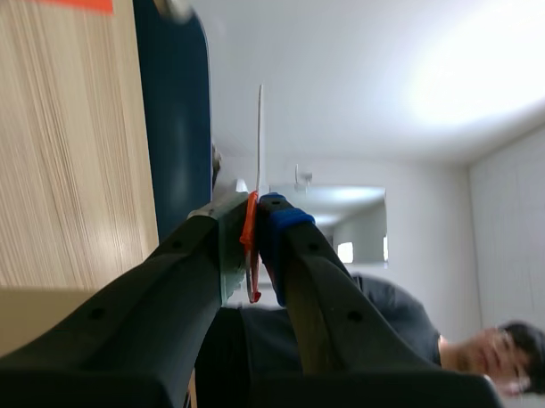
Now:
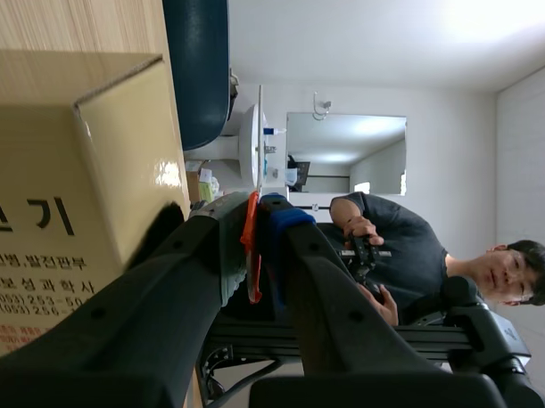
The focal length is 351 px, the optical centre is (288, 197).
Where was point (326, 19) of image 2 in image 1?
[305, 103]
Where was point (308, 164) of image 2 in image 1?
hidden
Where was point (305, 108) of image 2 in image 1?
[287, 180]
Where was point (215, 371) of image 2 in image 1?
out of view
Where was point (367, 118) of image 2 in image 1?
[348, 190]
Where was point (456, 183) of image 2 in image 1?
[437, 253]
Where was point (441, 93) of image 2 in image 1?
[416, 165]
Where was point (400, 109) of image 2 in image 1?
[378, 179]
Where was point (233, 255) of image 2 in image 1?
on the gripper
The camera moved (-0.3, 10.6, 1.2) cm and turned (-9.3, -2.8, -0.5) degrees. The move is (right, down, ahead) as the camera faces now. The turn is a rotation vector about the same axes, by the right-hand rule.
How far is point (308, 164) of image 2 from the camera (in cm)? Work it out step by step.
In image 1: hidden, so can't triangulate
Depth by eye ≈ 286.5 cm
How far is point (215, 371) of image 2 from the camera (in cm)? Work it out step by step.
In image 1: out of view, so can't triangulate
Depth by eye ≈ 86.7 cm
